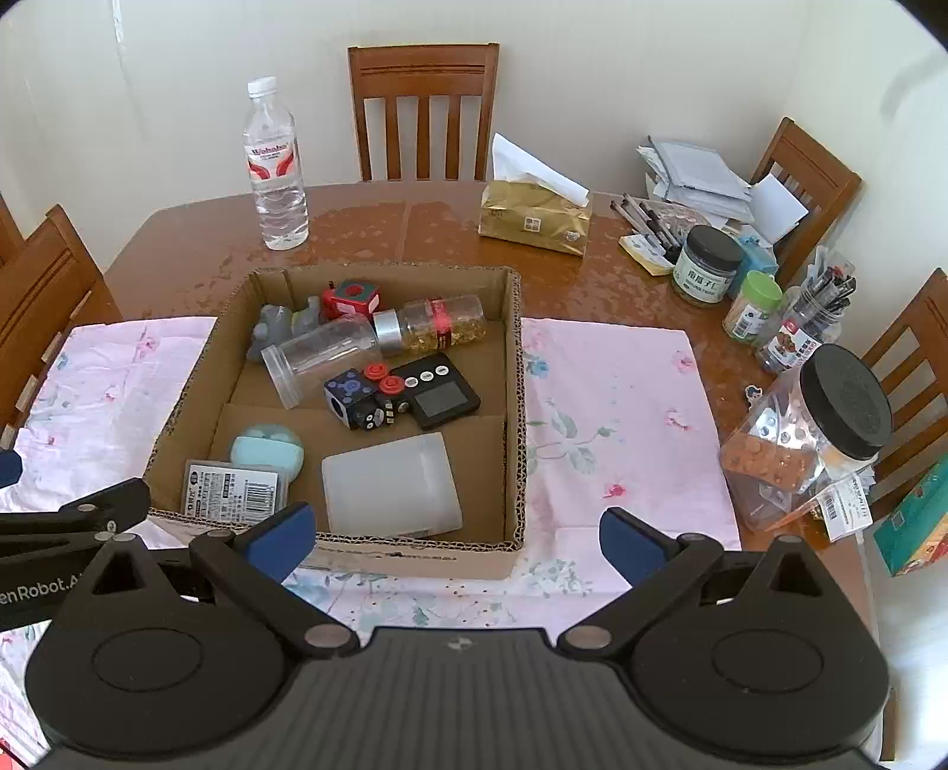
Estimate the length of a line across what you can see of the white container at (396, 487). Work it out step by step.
Real size ≈ 8.0 cm
Edges: (327, 507), (453, 479)
Size in the image = √((453 − 327)² + (507 − 479)²) = 129 px
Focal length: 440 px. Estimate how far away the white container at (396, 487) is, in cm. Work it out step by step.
Distance = focal length × real size / size in the image = 440 × 8.0 / 129 = 27.3 cm
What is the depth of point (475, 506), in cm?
30.3
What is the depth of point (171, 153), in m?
1.017
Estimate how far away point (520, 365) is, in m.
0.300
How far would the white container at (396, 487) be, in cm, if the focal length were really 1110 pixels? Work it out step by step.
Distance = focal length × real size / size in the image = 1110 × 8.0 / 129 = 68.8 cm
